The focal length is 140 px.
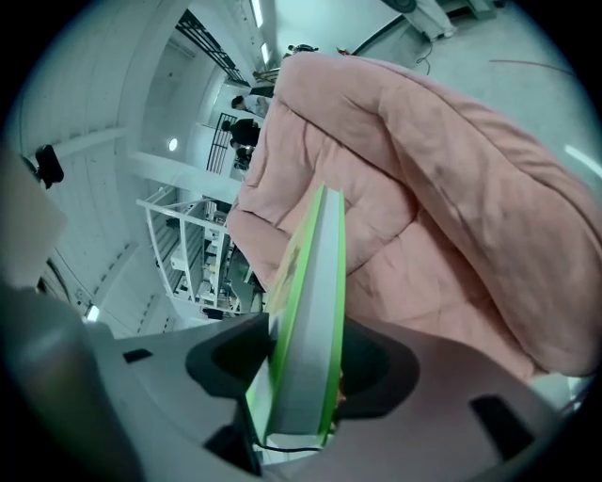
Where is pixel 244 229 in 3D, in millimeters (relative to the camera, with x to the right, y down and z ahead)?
(-216, -54, 504)

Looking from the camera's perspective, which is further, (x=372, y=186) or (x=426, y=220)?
(x=372, y=186)

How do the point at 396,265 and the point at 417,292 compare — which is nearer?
the point at 417,292

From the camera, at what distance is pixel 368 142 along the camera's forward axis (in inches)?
9.08

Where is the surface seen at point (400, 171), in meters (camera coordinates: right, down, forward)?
(0.197, -0.145, 0.235)

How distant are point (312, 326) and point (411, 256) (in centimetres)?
29.7

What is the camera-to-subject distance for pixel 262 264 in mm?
469

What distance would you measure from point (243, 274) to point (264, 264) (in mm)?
1433

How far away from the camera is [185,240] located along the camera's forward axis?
127.4 centimetres

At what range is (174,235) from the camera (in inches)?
63.90

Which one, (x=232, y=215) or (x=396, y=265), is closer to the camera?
(x=396, y=265)

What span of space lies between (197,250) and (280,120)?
6.950 feet

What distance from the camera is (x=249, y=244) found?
1.606 ft

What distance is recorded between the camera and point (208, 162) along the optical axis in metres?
4.205

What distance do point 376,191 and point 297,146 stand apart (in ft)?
0.746

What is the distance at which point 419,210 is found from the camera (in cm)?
26.2

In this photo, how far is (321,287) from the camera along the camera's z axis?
0.091 metres

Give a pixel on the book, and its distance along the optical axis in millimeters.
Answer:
(309,329), 74 millimeters
